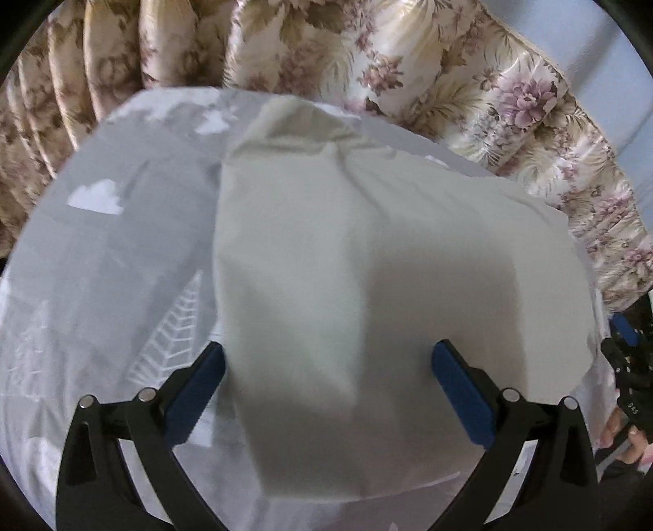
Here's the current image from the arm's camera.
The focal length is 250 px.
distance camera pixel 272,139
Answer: about 15.1 cm
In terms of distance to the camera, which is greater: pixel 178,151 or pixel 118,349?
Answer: pixel 178,151
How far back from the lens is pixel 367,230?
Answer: about 12.8 cm
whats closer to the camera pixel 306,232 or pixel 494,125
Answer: pixel 306,232
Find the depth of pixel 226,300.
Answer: about 11.4 cm
